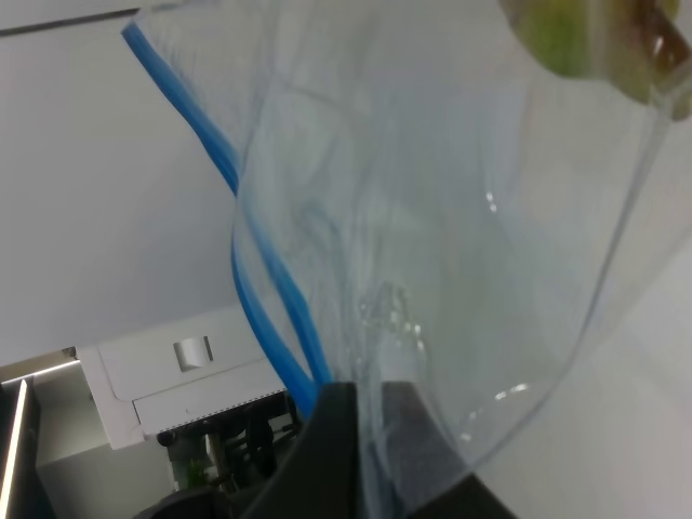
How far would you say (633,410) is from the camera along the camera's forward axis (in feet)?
0.732

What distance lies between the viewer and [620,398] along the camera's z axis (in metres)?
0.228

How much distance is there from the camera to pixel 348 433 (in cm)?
9.6

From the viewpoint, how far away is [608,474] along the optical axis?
0.249 meters

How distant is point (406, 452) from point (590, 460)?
0.193 meters

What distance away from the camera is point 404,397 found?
0.353 feet

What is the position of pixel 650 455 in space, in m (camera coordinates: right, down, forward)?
(0.101, 0.065, 0.222)

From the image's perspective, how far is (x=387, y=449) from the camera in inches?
3.65

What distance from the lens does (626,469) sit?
23.8 cm

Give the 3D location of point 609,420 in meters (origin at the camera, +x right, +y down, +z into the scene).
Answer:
(0.093, 0.057, 0.237)

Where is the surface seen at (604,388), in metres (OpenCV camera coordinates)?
(0.091, 0.045, 0.235)

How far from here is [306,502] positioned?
0.262ft

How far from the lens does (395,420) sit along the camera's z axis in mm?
100
